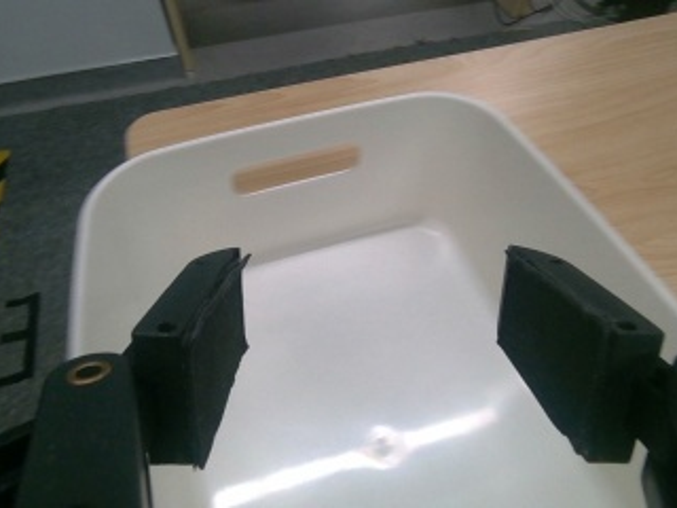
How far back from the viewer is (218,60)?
1464mm

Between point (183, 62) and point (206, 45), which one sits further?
point (206, 45)

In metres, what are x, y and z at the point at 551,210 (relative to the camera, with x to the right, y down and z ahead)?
(0.105, -0.021, 0.229)

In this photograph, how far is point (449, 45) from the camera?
1514 mm

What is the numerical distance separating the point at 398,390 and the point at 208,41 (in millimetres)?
1577

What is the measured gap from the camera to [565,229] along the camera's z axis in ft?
0.734

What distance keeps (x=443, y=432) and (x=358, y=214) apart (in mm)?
136

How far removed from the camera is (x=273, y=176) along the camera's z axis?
32.4cm

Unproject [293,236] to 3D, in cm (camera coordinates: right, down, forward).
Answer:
(-2.9, -1.1, 28.9)

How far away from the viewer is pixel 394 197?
0.293m

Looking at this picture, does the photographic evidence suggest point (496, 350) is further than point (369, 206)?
No

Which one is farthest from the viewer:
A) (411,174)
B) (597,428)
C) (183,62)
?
(183,62)

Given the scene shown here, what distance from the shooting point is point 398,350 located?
25.7 centimetres

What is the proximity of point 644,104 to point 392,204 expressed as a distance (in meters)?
0.256

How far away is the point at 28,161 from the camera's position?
1.204 meters

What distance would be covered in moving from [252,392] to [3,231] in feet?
3.704

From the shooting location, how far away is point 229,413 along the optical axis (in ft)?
0.775
